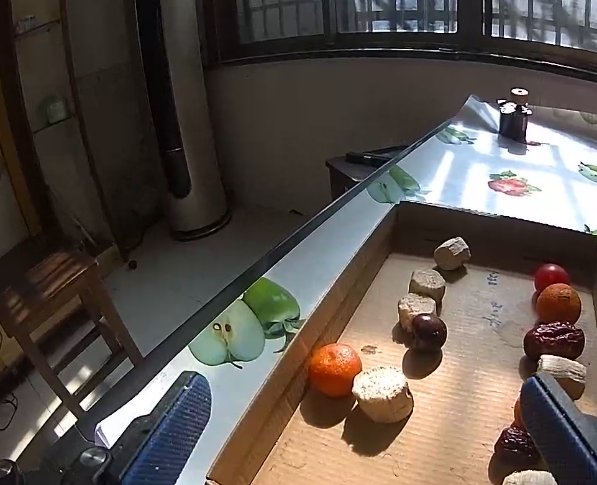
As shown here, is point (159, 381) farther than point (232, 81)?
No

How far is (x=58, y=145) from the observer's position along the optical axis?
1.52 m

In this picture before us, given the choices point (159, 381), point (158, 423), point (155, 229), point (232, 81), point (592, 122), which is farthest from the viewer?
point (155, 229)

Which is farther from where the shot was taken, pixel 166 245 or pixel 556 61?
pixel 166 245

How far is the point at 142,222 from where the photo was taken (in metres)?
2.03

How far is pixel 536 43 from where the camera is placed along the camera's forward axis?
1.10 meters

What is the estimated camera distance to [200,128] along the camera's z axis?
1857 mm

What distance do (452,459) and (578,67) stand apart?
143.8 centimetres

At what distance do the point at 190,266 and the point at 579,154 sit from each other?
1675 mm

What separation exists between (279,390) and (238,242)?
5.790ft

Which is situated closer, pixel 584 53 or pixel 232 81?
pixel 584 53

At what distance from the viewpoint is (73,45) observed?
1.39 metres

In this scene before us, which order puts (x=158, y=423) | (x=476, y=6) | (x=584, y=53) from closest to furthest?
(x=158, y=423)
(x=584, y=53)
(x=476, y=6)

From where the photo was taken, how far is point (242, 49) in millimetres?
1901

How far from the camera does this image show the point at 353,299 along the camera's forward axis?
0.29m

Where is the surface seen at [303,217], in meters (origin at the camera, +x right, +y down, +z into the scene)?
(0.025, -0.136, 2.046)

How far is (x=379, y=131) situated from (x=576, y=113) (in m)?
0.99

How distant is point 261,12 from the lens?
70.22 inches

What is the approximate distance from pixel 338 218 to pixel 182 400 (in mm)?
288

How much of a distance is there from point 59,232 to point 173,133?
758 mm

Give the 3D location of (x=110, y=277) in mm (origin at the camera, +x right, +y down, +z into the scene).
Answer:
(-1009, 167, 1851)

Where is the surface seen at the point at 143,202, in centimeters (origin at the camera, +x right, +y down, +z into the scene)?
(-86.3, -22.6, 198.1)

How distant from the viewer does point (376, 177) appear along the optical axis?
43.7cm
